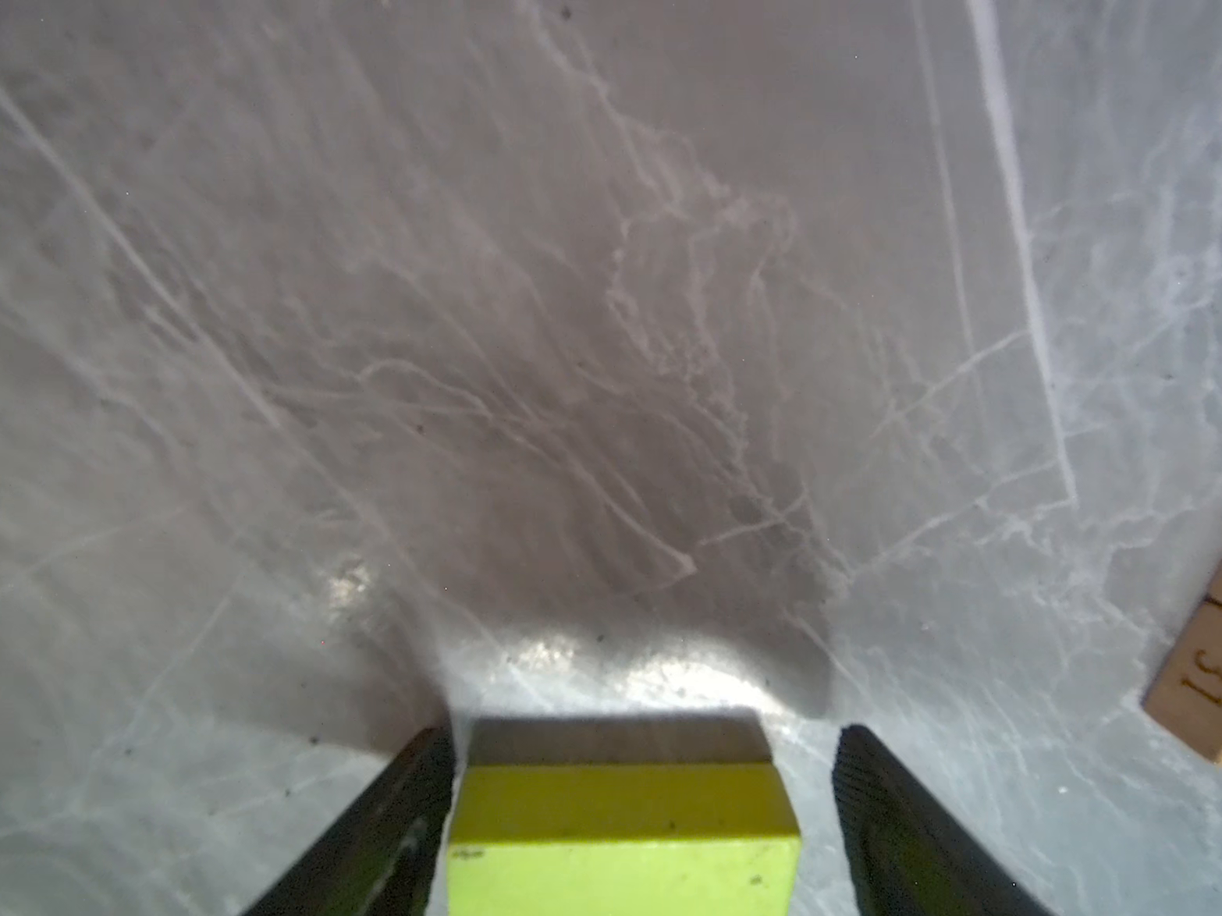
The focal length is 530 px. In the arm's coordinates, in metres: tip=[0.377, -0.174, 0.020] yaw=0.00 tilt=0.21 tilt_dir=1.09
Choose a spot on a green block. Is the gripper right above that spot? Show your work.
Green block: at (640, 850)
Going straight down, the gripper lands at: (636, 733)
Offset right in the picture ≈ -0.001 m
Offset up in the picture ≈ -0.010 m
Picture right, in the arm's axes = (cos(yaw), sin(yaw)) = (cos(0.00), sin(0.00)) = (1.000, 0.000)
Picture up, in the arm's axes = (-sin(yaw), cos(yaw)) = (0.000, 1.000)
Move = offset right · picture right + offset up · picture up = -0.001 · (1.000, 0.000) + (-0.010) · (0.000, 1.000) = (-0.001, -0.010) m
Target = tip + move = (0.377, -0.174) + (-0.001, -0.010) = (0.376, -0.184) m
Length of the move = √((-0.001)² + (-0.010)²) = 0.010 m
Lined up (within 0.02 m)? 0.010 < 0.02, so yes
